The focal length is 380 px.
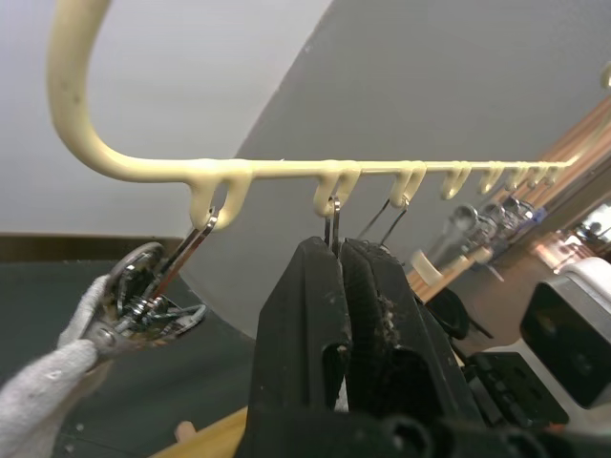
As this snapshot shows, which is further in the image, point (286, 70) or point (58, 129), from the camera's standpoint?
point (286, 70)

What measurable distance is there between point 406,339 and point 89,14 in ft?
0.281

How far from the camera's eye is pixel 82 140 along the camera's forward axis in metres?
0.082

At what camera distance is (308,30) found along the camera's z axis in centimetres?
92.0

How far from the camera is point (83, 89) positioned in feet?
0.253

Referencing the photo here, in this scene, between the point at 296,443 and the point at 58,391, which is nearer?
the point at 296,443

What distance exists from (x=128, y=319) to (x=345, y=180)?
0.112 meters

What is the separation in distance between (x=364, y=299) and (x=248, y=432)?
0.033 meters

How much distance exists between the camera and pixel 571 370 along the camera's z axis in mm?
163

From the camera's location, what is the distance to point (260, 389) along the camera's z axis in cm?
6.1

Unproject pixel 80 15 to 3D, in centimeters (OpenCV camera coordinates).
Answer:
(-4.3, -4.1, 7.1)

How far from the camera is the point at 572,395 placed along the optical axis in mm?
166

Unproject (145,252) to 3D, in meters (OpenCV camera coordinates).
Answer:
(-0.066, 0.010, 0.157)

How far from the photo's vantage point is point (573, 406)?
0.558 ft

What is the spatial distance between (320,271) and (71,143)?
0.201 feet

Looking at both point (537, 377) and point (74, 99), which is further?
point (537, 377)

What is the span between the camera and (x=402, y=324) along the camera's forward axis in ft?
0.220

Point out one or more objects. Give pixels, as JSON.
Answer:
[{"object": "end clip", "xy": [143, 306]}]
